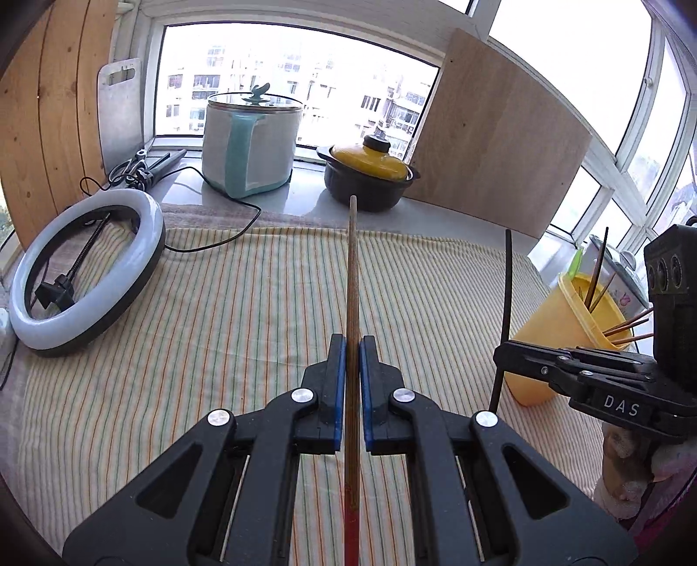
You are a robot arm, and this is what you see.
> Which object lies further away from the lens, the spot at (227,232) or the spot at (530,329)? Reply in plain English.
The spot at (227,232) is the farther one.
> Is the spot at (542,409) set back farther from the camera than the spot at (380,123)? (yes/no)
No.
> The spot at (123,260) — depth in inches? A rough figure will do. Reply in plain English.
About 7 in from the camera.
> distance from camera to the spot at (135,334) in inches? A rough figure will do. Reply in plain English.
The camera is 7 in from the spot at (135,334).
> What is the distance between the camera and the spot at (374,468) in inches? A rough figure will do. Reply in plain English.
The camera is 7 in from the spot at (374,468).
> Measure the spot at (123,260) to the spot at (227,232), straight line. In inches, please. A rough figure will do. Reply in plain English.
My estimate is 6 in.
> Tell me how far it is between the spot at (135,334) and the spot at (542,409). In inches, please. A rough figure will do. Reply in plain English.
I'd say 19 in.
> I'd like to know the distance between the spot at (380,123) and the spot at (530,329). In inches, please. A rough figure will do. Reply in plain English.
Around 21 in.
